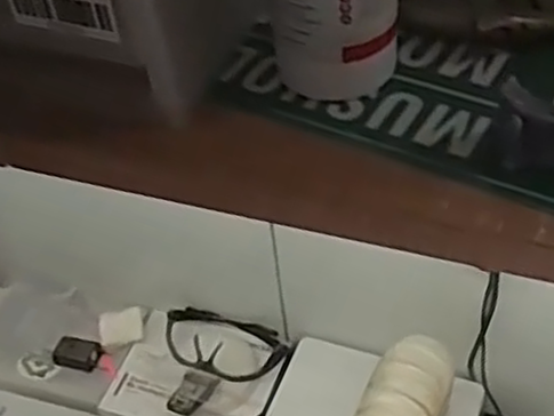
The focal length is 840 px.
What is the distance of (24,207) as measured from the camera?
92.1cm

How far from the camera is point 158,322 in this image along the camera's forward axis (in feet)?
2.977

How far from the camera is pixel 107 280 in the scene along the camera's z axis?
93.0 centimetres

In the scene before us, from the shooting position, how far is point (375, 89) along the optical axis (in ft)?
1.100

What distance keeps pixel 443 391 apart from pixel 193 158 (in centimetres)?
40.9

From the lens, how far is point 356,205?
309 mm

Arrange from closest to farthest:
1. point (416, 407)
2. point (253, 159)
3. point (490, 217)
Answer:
point (490, 217)
point (253, 159)
point (416, 407)

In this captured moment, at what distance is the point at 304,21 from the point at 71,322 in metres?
0.670

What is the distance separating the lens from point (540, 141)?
11.42 inches

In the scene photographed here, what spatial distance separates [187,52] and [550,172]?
0.142 metres

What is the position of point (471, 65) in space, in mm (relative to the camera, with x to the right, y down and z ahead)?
(80, -59, 343)

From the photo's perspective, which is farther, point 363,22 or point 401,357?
point 401,357

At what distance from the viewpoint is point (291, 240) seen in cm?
85.0

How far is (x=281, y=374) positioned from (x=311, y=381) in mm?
35

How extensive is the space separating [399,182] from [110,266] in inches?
26.36

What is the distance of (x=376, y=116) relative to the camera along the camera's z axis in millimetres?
328

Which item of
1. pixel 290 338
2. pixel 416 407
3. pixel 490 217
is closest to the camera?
pixel 490 217

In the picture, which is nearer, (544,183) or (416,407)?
(544,183)

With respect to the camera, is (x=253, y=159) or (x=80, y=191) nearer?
(x=253, y=159)

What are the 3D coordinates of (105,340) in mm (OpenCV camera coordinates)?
(-177, 137, 882)

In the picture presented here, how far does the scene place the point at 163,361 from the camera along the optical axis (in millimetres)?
890

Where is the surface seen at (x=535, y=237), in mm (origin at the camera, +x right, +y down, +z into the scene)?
(87, 10, 278)

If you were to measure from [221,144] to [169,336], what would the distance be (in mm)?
601
